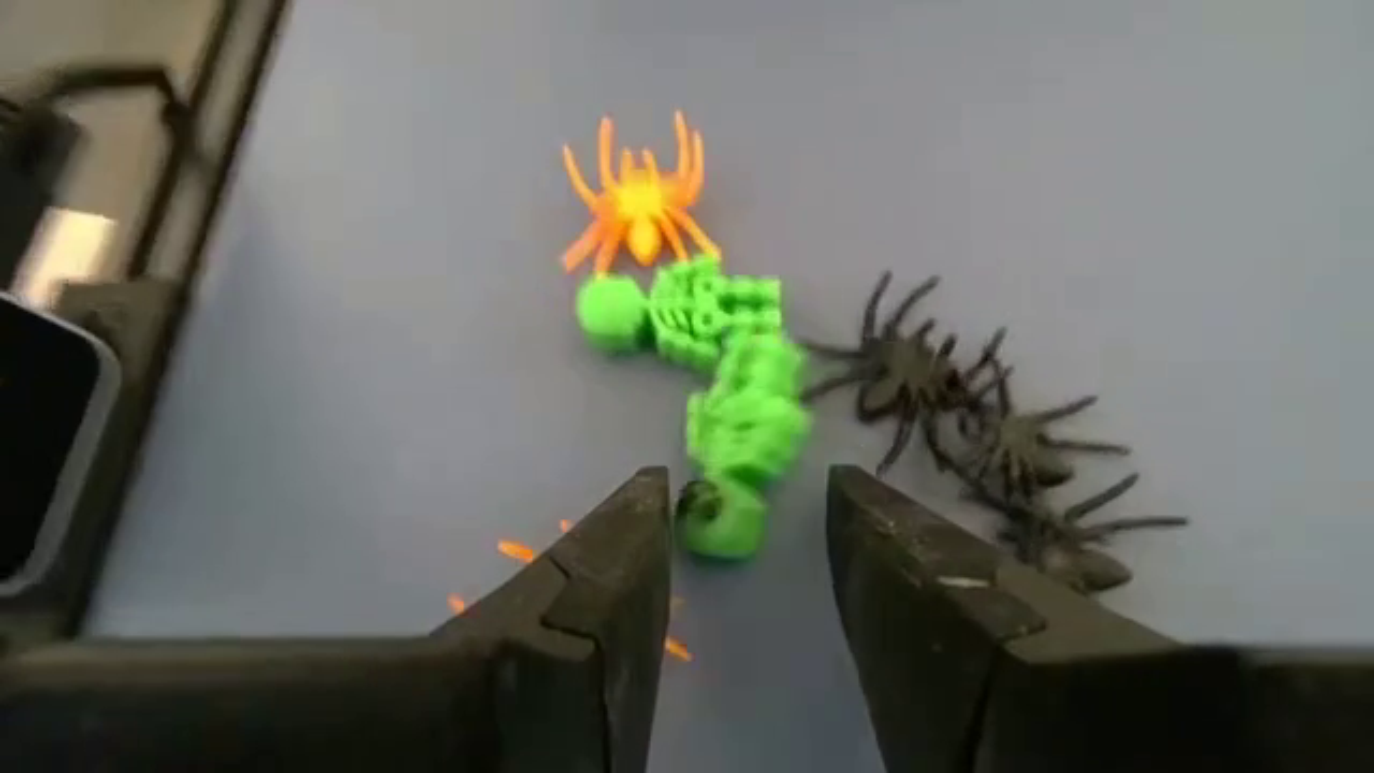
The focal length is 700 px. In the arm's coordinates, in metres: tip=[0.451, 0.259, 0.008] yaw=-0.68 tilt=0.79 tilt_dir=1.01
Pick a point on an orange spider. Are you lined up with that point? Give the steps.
Orange spider: at (634, 205)
Going straight down, the gripper lands at: (750, 501)
Offset right in the image ~ -0.019 m
Offset up in the image ~ 0.055 m
Image right, in the arm's axes = (cos(yaw), sin(yaw)) = (cos(-0.68), sin(-0.68)) = (0.778, -0.629)
Image up, in the arm's axes = (-sin(yaw), cos(yaw)) = (0.629, 0.778)
Move = offset right * image right + offset up * image up = -0.019 * (0.778, -0.629) + 0.055 * (0.629, 0.778) = (0.020, 0.055) m
Goal = tip + move = (0.451, 0.259) + (0.020, 0.055) = (0.471, 0.314) m
Length of the move = sqrt(0.020**2 + 0.055**2) = 0.059 m
Lined up (within 0.02 m)? 0.059 >= 0.02, so no
